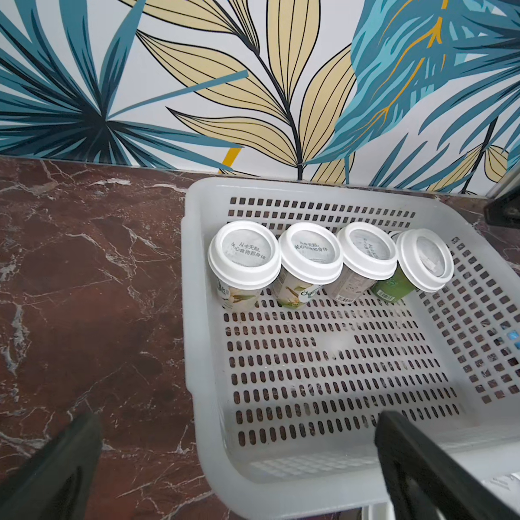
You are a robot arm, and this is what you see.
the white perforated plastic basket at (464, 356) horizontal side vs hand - Right
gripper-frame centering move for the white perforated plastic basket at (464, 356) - Right by 256 mm; down by 152 mm
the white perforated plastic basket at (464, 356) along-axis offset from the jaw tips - 184 mm
